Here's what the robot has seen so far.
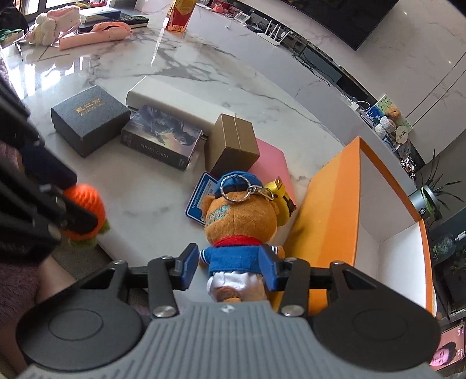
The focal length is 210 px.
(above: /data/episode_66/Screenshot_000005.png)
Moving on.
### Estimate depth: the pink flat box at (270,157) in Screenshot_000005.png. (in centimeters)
30 cm

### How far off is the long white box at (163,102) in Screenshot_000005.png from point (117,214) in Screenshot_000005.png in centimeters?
15 cm

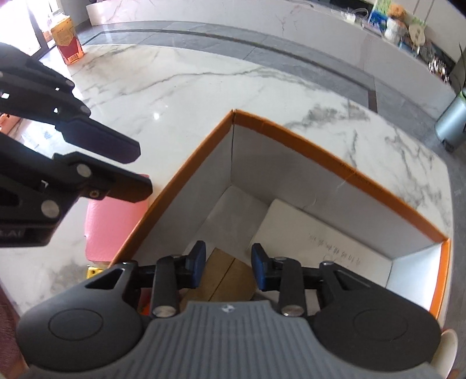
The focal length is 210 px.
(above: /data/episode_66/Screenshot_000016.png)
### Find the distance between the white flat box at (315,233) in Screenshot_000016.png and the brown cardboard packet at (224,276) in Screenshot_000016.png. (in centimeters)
10 cm

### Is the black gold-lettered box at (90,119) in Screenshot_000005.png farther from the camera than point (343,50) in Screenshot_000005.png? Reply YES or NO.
NO

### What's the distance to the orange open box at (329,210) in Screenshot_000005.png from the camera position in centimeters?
21 cm

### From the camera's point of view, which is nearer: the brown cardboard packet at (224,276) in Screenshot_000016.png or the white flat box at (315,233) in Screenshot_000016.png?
The brown cardboard packet

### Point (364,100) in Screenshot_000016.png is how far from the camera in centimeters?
95 cm

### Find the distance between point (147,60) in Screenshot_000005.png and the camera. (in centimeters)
35 cm

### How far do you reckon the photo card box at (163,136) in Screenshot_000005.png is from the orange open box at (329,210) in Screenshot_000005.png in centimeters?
20 cm

